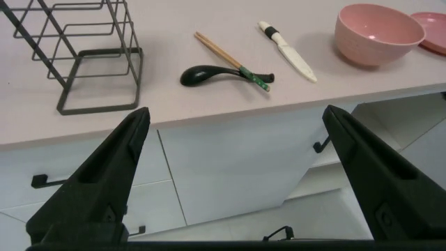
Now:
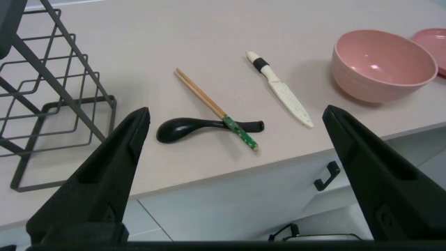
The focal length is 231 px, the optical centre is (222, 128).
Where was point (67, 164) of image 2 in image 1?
[101, 97]
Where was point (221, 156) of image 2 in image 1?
[236, 98]
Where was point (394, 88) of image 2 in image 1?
[388, 48]
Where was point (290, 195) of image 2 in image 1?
[290, 157]
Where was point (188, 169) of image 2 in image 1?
[208, 106]
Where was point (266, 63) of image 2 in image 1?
[276, 31]
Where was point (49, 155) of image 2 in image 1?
[85, 90]
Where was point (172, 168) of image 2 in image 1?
[194, 104]
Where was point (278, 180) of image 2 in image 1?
[282, 133]
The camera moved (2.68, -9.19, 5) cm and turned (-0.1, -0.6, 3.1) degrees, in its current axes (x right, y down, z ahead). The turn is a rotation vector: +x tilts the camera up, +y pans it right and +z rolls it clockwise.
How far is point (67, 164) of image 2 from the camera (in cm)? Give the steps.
Match in image 1: (101, 97)
Lens distortion: small
Without the rotation = (101, 97) rotated by (0.1, 0.6, -3.1) degrees = (103, 103)
Shift in y = 103 - 164 = -61 px
Pixels from centre = 103 - 128 = -25 px
Depth = (focal length · move down - pixels from centre · move ahead) / shift = (231 · (-9.19) - (-25) · 5) / (-61) = (-2122.89 - (-125)) / (-61) = -1997.89 / (-61) = 32.8 cm
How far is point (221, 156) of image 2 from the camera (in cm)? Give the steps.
Match in image 1: (236, 98)
Lens distortion: small
Without the rotation = (236, 98) rotated by (0.1, 0.6, -3.1) degrees = (237, 97)
Shift in y = 97 - 156 = -59 px
Pixels from centre = 97 - 128 = -31 px
Depth = (focal length · move down - pixels from centre · move ahead) / shift = (231 · (-9.19) - (-31) · 5) / (-59) = (-2122.89 - (-155)) / (-59) = -1967.89 / (-59) = 33.4 cm
